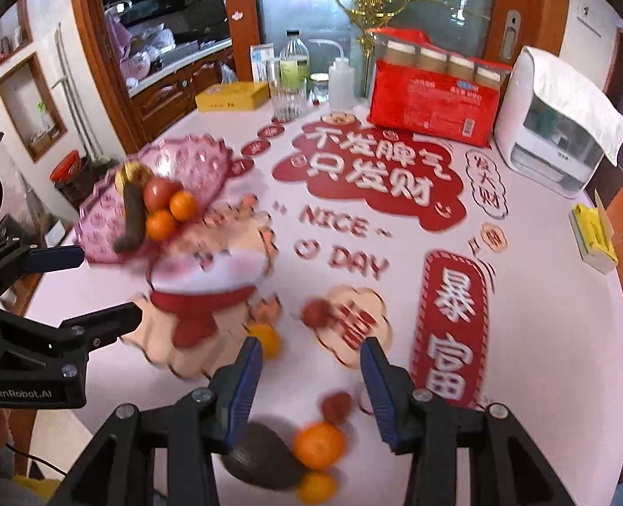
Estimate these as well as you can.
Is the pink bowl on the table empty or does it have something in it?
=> The pink bowl has fruit and vegetables in it.
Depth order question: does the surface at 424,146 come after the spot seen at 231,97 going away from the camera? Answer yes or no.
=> no
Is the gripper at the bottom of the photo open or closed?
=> The gripper is open.
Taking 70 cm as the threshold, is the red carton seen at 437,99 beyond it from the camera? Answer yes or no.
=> no
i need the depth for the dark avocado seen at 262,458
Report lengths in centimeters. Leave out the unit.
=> 16.4
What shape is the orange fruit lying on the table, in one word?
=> Round
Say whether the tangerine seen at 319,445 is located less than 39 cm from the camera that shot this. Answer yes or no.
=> yes
